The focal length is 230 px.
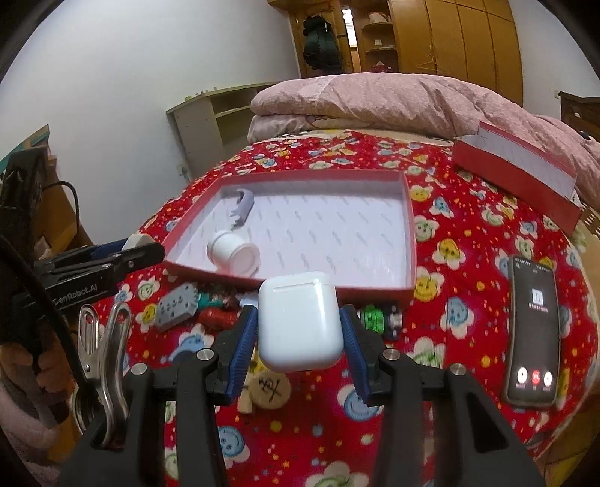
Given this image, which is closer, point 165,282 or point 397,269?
point 397,269

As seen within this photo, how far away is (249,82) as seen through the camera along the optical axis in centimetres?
181.8

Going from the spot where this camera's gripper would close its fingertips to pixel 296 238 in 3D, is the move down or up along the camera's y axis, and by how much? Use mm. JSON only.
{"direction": "up", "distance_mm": 52}

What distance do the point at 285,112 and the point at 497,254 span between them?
825 mm

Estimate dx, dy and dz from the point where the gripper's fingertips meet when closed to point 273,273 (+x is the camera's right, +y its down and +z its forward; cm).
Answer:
(-2.8, -1.5, 10.1)

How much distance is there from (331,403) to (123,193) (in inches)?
58.63

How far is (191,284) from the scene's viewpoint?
226 millimetres

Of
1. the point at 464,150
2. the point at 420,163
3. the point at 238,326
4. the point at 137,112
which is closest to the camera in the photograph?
the point at 238,326

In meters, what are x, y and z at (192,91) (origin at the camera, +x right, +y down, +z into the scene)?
(-0.805, -1.197, 1.279)

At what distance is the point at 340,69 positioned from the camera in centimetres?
224.5

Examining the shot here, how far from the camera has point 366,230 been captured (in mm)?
245

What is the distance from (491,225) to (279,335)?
27.8 cm

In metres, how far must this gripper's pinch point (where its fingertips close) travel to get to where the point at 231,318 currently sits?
0.096

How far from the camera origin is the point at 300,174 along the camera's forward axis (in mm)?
306

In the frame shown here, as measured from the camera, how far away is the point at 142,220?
122.5 cm

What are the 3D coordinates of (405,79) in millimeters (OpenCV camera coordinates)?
(372, -612, 585)

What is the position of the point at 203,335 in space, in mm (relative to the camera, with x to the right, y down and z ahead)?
(-93, 80, 198)

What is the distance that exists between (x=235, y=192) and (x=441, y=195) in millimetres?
305

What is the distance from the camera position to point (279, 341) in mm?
104

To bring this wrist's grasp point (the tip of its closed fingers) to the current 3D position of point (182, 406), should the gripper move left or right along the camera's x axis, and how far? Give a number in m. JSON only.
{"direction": "left", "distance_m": 0.035}

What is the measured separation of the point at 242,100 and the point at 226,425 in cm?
191.1

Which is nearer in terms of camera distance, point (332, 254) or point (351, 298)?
point (351, 298)

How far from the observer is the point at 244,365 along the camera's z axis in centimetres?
8.4

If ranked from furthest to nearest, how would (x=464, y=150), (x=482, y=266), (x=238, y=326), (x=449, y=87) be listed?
1. (x=449, y=87)
2. (x=464, y=150)
3. (x=482, y=266)
4. (x=238, y=326)

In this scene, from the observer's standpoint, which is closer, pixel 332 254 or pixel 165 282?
pixel 332 254

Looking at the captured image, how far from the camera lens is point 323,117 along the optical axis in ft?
2.333

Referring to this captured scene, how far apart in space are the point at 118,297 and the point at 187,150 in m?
1.481
